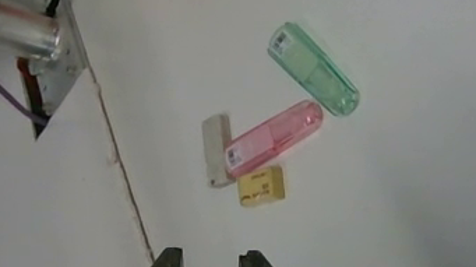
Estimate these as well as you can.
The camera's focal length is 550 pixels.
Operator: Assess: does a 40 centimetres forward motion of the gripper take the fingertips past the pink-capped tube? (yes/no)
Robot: yes
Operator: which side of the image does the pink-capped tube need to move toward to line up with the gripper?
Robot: left
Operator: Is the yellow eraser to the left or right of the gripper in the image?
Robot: right
